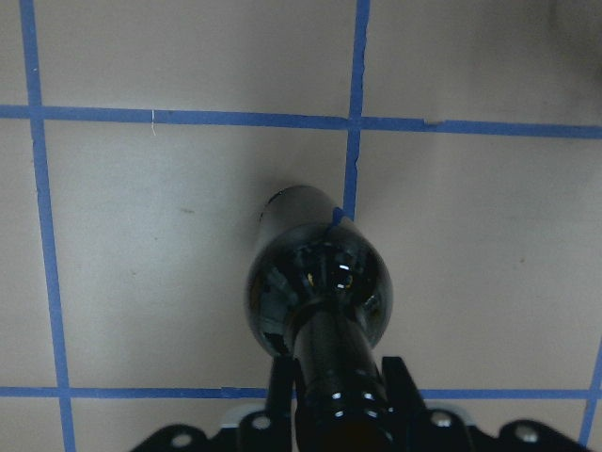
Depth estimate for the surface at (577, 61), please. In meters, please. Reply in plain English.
In this image, the depth of the surface at (577, 61) is roughly 0.334 m.
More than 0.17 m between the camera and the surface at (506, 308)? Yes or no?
Yes.
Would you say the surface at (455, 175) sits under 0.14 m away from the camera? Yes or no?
No.
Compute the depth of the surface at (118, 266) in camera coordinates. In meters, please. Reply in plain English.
From where the picture was taken, the surface at (118, 266) is about 0.357 m away.
